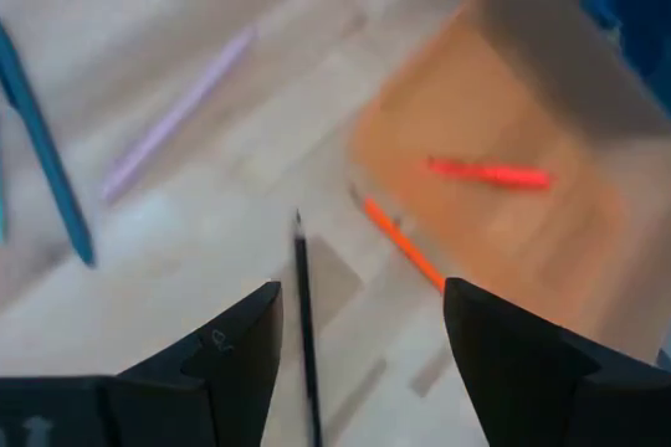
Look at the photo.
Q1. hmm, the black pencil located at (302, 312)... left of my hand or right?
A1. left

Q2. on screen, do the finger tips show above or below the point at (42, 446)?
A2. above

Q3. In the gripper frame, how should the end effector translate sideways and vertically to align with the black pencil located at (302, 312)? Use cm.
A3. 2.4 cm to the left and 8.3 cm down

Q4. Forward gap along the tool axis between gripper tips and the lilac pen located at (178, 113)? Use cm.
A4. about 15.7 cm

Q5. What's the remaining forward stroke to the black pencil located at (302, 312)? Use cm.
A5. about 12.6 cm

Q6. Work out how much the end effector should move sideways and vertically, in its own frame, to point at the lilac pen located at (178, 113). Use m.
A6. 0.100 m to the left and 0.037 m up

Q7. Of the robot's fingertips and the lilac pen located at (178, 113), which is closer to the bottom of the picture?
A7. the robot's fingertips

